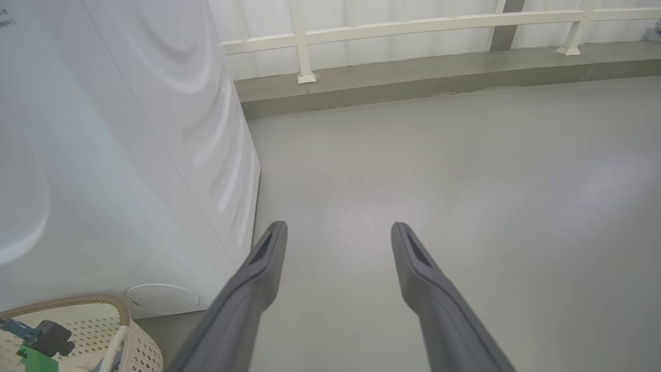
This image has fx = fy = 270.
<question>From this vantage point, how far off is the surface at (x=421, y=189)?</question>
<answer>67.6 cm</answer>
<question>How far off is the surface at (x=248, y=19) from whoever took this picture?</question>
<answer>102.7 cm</answer>
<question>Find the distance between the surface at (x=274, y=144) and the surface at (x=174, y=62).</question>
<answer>55.5 cm</answer>
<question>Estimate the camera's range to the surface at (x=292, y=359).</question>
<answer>40.0 cm</answer>
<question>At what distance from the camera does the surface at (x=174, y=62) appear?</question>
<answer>35.8 cm</answer>
